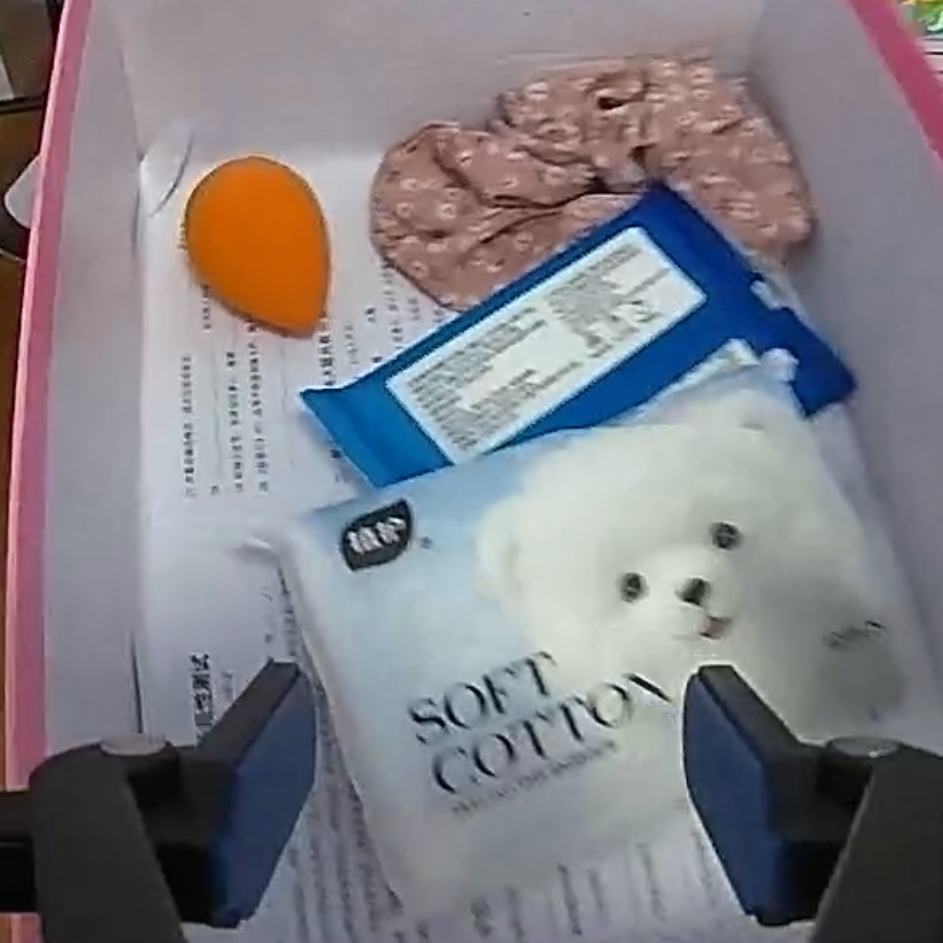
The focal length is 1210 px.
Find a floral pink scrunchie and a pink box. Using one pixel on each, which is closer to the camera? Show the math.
Floral pink scrunchie: at (611, 162), depth: about 34.5 cm
Pink box: at (39, 387), depth: about 21.0 cm
Comparison: 21.0 < 34.5
Answer: pink box
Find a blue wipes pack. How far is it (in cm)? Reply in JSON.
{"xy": [579, 371], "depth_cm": 31.6}
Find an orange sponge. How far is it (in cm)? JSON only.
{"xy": [257, 242], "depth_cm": 32.3}
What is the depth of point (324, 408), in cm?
30.0
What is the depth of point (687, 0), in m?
0.340
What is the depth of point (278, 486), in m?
0.313
